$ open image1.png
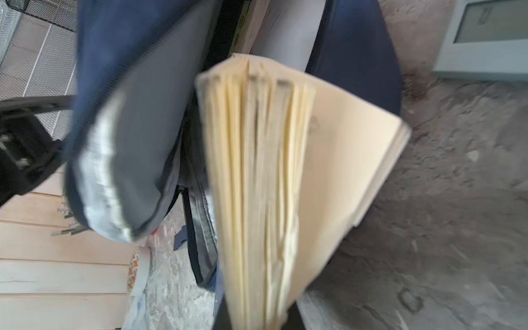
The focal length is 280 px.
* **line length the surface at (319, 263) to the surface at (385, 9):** 22 centimeters
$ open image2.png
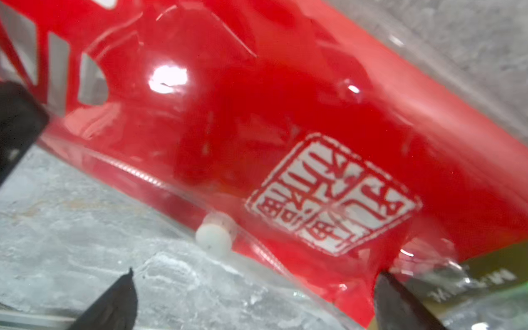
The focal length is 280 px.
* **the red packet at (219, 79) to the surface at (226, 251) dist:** 5 centimeters
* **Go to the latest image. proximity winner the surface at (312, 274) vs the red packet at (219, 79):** the red packet at (219, 79)
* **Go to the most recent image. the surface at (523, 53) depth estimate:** 6 centimeters
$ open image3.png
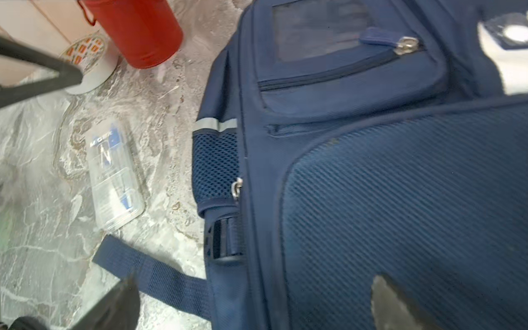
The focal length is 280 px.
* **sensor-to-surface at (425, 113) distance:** 14 centimeters
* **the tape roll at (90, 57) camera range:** 37 centimeters
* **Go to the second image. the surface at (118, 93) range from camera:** 7 centimeters
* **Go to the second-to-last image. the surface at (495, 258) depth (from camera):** 8 centimeters
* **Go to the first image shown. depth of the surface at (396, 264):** 19 centimeters
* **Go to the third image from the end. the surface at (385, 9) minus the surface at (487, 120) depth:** 7 centimeters
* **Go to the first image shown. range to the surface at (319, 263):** 8 centimeters
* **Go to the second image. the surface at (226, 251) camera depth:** 9 centimeters
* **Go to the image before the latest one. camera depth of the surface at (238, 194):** 9 centimeters
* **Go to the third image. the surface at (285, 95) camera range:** 18 centimeters
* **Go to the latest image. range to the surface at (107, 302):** 8 centimeters
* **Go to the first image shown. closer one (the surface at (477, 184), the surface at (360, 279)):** the surface at (477, 184)
